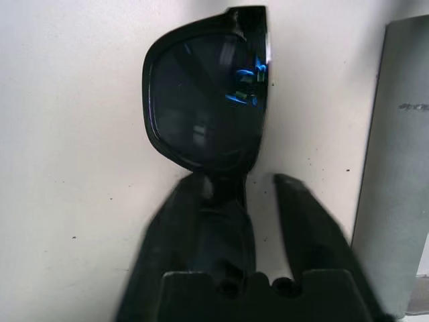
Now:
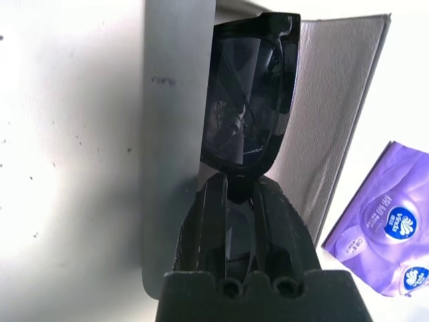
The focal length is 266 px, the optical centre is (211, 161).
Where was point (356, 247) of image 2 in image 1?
out of view
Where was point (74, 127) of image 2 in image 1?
[313, 152]
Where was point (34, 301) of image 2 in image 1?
hidden
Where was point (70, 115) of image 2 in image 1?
[312, 143]
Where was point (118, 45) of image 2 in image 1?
[359, 82]
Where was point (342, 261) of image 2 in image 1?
out of view
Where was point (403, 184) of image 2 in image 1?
out of view
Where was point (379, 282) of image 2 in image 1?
out of view
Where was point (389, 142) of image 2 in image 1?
out of view
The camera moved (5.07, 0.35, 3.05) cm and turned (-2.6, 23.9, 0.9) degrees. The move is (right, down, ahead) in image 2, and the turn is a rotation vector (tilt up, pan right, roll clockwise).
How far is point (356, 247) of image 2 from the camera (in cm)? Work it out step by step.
In image 1: out of view, so can't triangulate
Estimated depth ≈ 22.9 cm
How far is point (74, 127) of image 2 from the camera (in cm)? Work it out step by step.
In image 1: (313, 152)
Lens distortion: small
Corrected for the turn = (313, 152) rotated by (2.6, -23.9, -0.9) degrees = (197, 140)
Disparity in x = 197 - 74 = 123 px
Pixels from centre = 197 - 211 = -14 px
Depth = (focal length * move right - pixels from centre * move ahead) / disparity = (266 * 5.07 - (-14) * 3.05) / 123 = (1348.62 - (-42.7)) / 123 = 1391.32 / 123 = 11.3 cm
